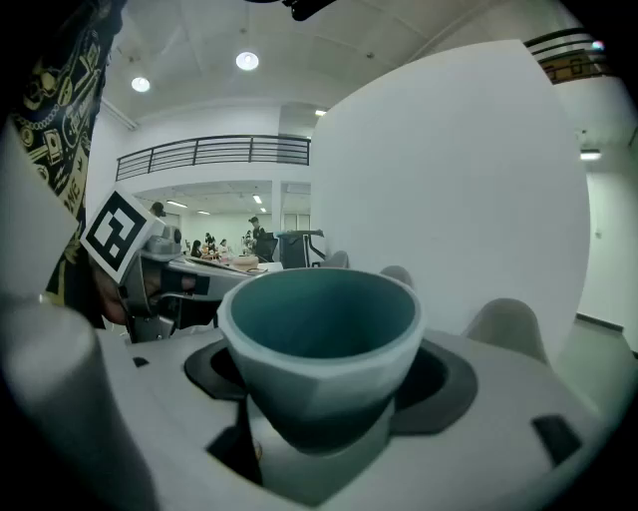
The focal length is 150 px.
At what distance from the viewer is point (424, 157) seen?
0.73 meters

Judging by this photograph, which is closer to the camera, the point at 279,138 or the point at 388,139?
the point at 388,139

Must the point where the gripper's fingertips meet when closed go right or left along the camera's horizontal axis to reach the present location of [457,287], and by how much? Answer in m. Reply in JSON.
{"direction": "right", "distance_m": 0.714}

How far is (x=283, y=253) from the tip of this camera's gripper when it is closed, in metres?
2.09

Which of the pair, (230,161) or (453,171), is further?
(230,161)

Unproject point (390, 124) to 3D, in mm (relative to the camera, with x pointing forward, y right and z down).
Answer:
(921, 533, -1026)

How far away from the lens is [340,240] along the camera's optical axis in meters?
2.01

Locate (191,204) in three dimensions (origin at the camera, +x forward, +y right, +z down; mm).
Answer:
(4713, -5191, -1962)

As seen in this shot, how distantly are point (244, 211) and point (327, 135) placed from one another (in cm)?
493.0

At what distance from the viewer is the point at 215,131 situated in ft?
9.52

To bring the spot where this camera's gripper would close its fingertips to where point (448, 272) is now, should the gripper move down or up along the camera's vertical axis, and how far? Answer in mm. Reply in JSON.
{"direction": "down", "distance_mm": 53}

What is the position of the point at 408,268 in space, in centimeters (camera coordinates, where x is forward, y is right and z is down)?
(96.4, 59.0, 10.6)

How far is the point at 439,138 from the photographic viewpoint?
23.55 inches

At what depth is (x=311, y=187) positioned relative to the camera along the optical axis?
343.1cm

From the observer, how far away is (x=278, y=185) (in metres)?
3.40

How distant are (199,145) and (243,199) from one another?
91.98 inches

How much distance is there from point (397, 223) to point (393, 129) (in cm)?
74.4

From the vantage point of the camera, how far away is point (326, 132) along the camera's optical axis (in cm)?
232.8

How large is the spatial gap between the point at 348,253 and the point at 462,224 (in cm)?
129.7

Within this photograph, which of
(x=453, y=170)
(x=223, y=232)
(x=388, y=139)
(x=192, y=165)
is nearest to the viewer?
(x=453, y=170)

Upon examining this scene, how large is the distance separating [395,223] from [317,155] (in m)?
2.73

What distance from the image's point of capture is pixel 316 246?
88.13 inches

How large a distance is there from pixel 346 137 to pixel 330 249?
1613mm

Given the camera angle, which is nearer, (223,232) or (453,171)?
(453,171)

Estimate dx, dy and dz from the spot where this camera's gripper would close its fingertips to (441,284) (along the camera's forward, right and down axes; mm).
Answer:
(619, 681, 126)

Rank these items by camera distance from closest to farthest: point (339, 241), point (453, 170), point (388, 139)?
point (453, 170)
point (388, 139)
point (339, 241)

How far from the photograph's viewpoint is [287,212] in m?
6.52
